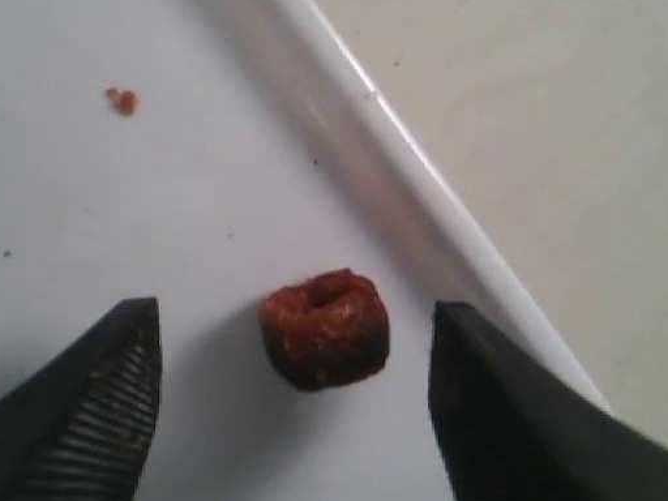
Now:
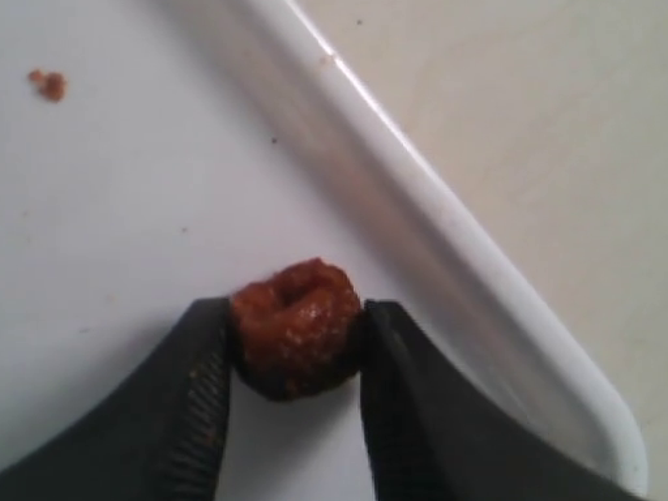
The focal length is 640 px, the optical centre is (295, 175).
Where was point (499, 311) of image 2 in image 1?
[506, 327]
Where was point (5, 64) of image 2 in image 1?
[86, 80]
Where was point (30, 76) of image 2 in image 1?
[107, 92]
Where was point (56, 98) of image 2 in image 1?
[128, 113]
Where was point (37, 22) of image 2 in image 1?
[117, 46]
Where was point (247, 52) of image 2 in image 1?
[298, 84]
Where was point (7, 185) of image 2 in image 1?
[77, 187]
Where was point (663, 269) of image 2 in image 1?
[653, 299]
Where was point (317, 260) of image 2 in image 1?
[347, 270]
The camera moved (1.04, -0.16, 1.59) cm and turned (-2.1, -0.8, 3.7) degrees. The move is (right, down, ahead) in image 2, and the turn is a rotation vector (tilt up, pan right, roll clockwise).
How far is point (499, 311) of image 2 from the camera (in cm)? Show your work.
Same point in image 1: (506, 327)
Lens distortion: small
Corrected for the turn = (506, 327) rotated by (2.1, 0.8, -3.7) degrees = (523, 289)
Parallax in x = 523 − 499 = 24 px
Pixels from centre = 523 − 295 = 228 px
Depth = (focal length × move right − pixels from centre × move ahead) ÷ parallax = (640 × 1.04 − 228 × 1.59) ÷ 24 = (665.6 − 362.52) ÷ 24 = 303.08 ÷ 24 = 12.6 cm
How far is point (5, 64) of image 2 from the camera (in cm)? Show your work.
Same point in image 1: (86, 80)
Lens distortion: small
Corrected for the turn = (86, 80) rotated by (2.1, 0.8, -3.7) degrees = (88, 70)
Parallax in x = 88 − 5 = 83 px
Pixels from centre = 88 − 295 = -207 px
Depth = (focal length × move right − pixels from centre × move ahead) ÷ parallax = (640 × 1.04 − (-207) × 1.59) ÷ 83 = (665.6 − (-329.13)) ÷ 83 = 994.73 ÷ 83 = 12.0 cm
